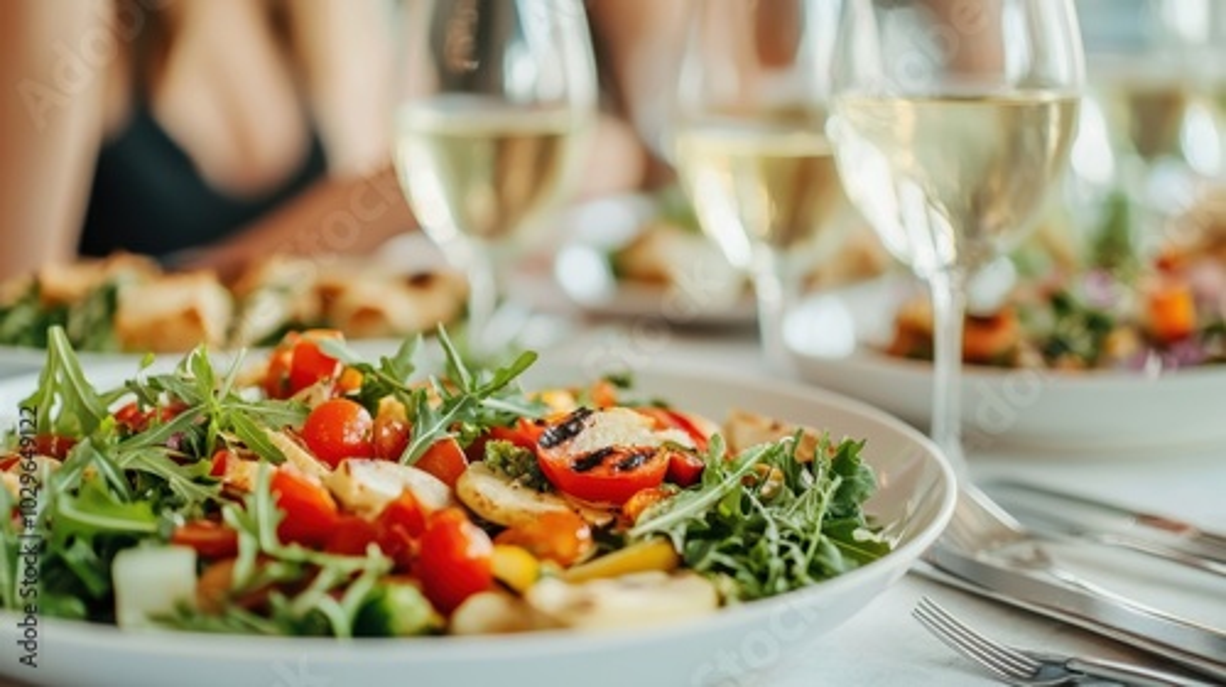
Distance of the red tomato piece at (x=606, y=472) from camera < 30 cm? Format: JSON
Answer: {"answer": false}
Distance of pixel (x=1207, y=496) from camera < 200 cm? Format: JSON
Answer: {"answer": true}
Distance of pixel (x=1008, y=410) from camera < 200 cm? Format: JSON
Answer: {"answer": true}
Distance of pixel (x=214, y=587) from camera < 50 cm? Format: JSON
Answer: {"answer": false}
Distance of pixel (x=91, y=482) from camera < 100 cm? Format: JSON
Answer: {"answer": true}
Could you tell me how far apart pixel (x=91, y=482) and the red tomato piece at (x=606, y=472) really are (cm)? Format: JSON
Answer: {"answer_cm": 16}
